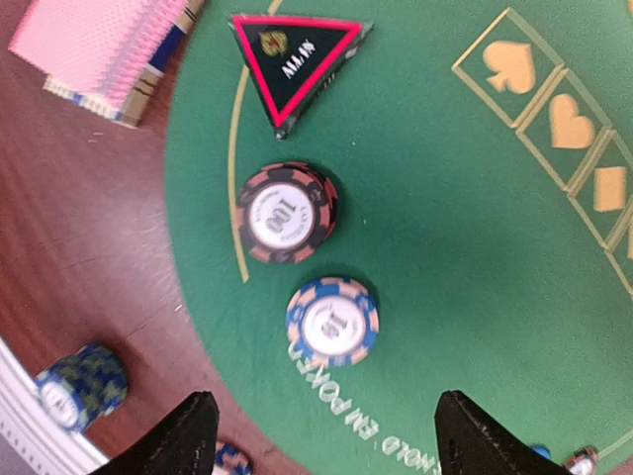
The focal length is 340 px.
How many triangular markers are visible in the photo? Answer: There is one triangular marker.
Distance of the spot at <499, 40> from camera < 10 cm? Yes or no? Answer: no
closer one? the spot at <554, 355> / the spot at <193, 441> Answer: spot at <193, 441>
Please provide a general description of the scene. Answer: A green mat printed with playing-card suit symbols lies on a reddish-brown surface, with poker chips and a red-and-black triangular marker on it. A pink-topped stack resembling playing cards is at the upper left, and a stack of blue chips is at the lower left. Two dark gripper fingers are visible at the bottom edge.
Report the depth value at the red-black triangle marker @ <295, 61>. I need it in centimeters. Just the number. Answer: 13.3
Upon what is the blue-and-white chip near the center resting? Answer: The blue-and-white chip is resting on the green mat.
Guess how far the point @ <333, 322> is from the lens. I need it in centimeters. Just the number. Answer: 14.5
